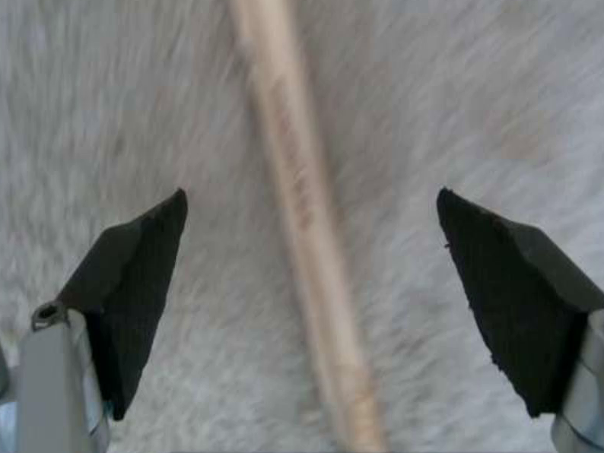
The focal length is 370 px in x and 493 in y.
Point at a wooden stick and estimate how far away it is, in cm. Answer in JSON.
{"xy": [294, 183], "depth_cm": 12.6}
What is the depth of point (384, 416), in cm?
15.6
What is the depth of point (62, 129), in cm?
11.5
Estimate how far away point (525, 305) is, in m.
0.09
